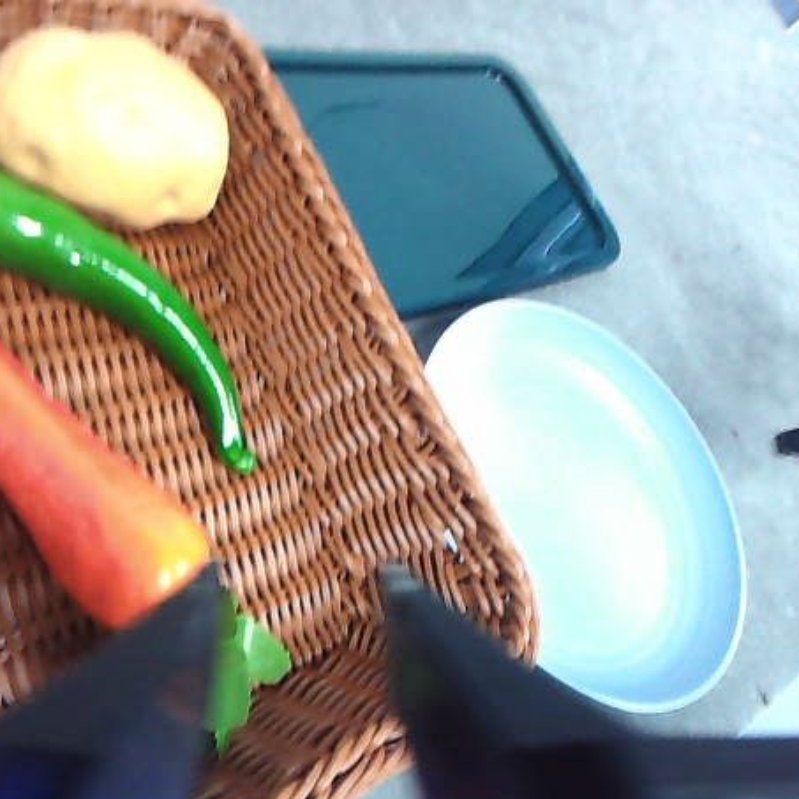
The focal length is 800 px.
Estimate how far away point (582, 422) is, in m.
0.431
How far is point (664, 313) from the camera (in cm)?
52.2
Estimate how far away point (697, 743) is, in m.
0.057
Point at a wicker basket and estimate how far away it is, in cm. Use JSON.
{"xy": [365, 480], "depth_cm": 30.9}
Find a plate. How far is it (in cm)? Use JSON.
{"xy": [600, 475], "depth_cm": 42.0}
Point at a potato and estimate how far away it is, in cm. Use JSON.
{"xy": [96, 115], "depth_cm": 27.8}
